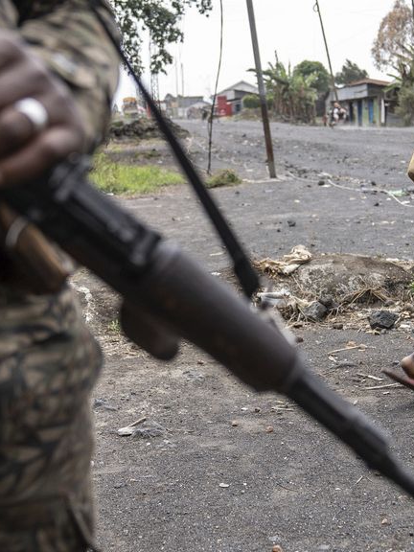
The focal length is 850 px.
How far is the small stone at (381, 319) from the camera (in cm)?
548.4
